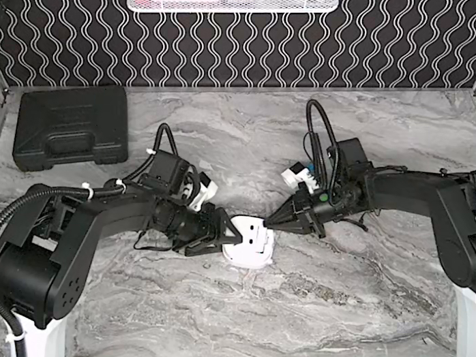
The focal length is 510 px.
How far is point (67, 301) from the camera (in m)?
0.54
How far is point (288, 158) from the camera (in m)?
1.09
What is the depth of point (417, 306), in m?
0.90
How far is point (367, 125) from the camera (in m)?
1.16
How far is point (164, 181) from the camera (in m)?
0.83
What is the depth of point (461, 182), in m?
0.63
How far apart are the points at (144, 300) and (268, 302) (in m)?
0.22
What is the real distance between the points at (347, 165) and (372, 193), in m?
0.11
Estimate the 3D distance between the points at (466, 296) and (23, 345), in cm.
51.2
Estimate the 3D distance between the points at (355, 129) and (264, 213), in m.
0.32
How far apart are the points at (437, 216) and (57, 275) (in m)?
0.43
